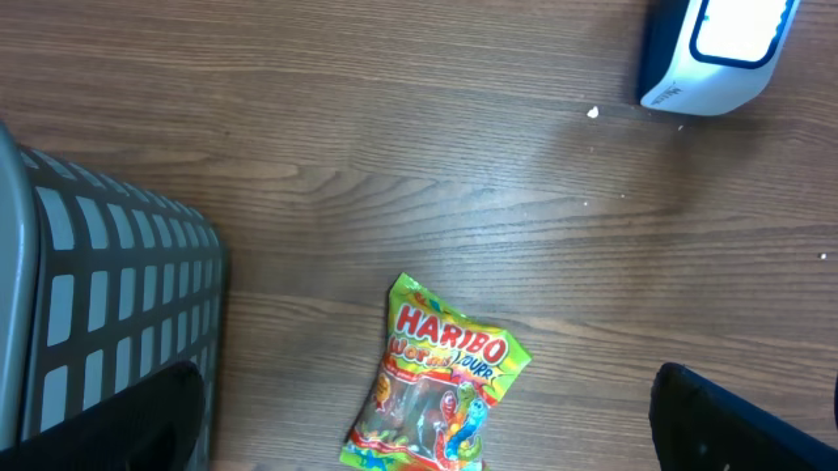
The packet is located 290 mm from the end effector's fingertips.
